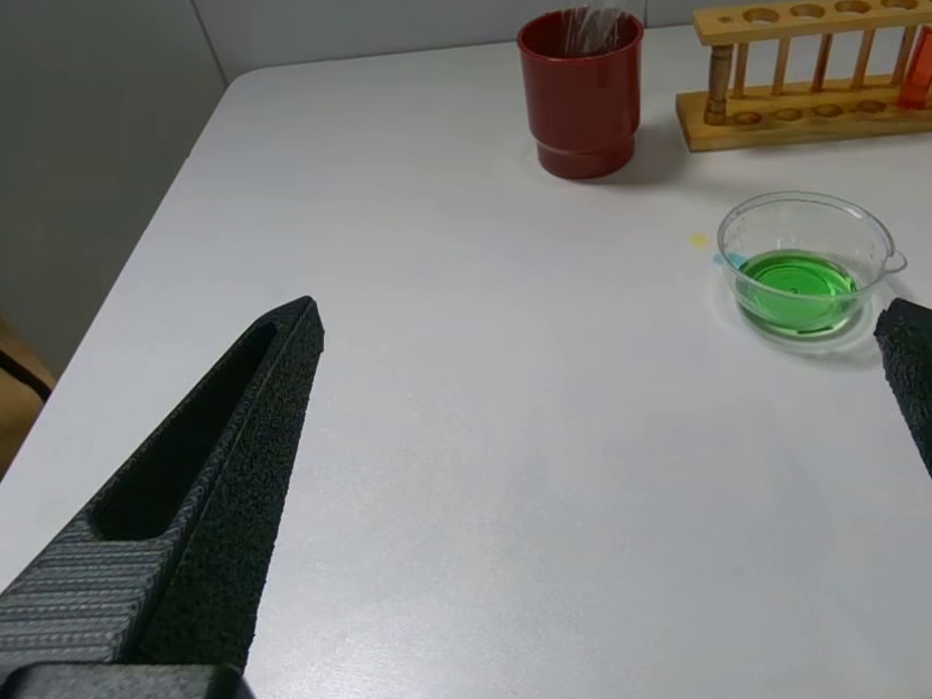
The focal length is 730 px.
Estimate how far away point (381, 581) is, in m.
0.307
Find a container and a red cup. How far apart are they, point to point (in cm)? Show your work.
Container: pixel (810, 254), depth ≈ 41.8 cm
Red cup: pixel (580, 90), depth ≈ 45.2 cm
Gap across the image ≈ 16.9 cm
Depth gap = 45.2 - 41.8 = 3.4 cm
Distance = √(gap across the image² + depth gap²) = √(16.9² + 3.4²) = 17.2 cm
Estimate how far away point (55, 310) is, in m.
0.951
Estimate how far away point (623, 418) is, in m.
0.354
